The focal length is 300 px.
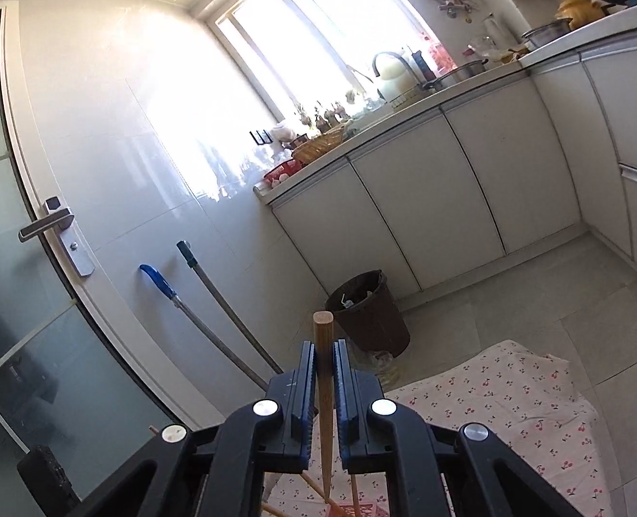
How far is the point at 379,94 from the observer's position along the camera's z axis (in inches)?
55.68

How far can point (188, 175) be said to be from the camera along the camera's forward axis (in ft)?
3.044

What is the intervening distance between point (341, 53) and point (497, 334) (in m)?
1.670

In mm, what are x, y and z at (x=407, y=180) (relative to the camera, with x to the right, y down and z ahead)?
(331, -297, 1046)

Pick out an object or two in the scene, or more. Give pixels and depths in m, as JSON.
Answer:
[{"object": "darker wooden chopstick", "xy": [323, 330], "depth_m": 0.114}, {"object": "cherry-print cloth", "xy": [499, 416], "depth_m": 0.368}]

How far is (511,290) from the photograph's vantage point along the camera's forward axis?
977 millimetres

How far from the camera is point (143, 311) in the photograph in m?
0.608

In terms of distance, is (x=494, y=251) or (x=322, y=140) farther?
(x=322, y=140)

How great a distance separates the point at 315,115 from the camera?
5.238 ft

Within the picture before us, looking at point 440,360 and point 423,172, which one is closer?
point 440,360

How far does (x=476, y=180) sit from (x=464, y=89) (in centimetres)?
34.6

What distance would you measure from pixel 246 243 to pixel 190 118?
23.45 inches

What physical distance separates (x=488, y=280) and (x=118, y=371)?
1.310 m

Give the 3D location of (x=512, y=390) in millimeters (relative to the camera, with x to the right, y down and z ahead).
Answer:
(337, 225, 394)

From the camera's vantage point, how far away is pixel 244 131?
1374 mm

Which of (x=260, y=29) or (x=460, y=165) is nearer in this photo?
(x=460, y=165)

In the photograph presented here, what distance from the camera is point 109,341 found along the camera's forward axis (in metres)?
0.417

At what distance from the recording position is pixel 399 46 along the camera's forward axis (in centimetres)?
128.0
